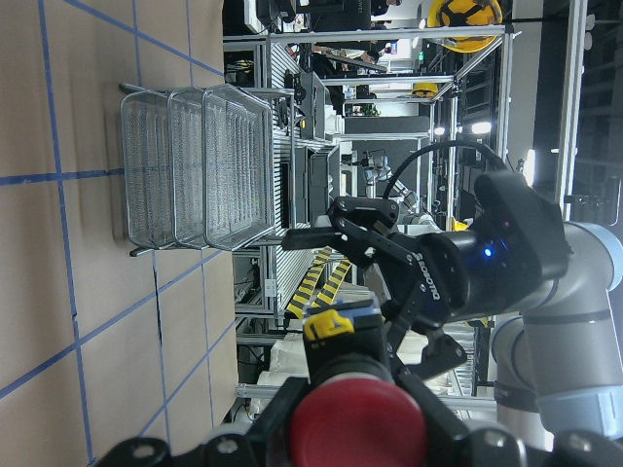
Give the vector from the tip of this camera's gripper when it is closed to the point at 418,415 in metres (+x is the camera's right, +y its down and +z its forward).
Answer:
(0.015, -0.011, -0.043)

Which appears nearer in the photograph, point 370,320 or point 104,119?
point 370,320

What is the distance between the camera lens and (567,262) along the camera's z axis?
0.303 meters

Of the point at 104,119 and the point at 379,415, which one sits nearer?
the point at 379,415

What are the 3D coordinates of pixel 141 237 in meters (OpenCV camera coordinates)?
(-0.291, 0.004, 0.761)

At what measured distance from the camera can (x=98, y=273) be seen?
2.291ft

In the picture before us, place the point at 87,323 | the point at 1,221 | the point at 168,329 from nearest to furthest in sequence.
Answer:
the point at 1,221
the point at 87,323
the point at 168,329

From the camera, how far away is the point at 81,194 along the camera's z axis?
25.65 inches

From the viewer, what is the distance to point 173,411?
97.7 centimetres

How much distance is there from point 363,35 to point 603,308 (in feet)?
5.233

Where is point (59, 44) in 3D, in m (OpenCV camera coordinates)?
(-0.338, -0.254, 0.598)

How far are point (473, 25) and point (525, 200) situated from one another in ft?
5.233

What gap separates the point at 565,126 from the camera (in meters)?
1.268

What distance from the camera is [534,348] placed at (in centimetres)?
39.5

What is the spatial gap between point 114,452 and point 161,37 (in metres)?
0.931

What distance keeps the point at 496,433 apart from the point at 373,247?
23.2 cm

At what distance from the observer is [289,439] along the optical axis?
0.118 meters

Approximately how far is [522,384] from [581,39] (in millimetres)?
1085

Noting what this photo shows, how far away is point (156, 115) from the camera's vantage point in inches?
29.51

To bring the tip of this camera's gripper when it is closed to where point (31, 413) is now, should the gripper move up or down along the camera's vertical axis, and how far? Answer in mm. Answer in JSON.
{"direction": "down", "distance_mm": 167}

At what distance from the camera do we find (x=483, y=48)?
1.855 metres

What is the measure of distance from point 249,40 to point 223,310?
1.102 metres

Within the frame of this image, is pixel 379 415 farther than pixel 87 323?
No

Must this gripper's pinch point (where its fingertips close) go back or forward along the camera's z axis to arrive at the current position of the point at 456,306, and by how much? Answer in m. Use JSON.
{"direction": "forward", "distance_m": 0.161}

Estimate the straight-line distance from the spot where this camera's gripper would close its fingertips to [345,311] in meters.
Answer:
0.030

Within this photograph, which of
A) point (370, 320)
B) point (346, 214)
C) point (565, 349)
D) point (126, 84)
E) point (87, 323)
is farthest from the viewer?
point (126, 84)

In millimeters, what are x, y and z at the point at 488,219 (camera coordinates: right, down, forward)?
(128, -12, 332)
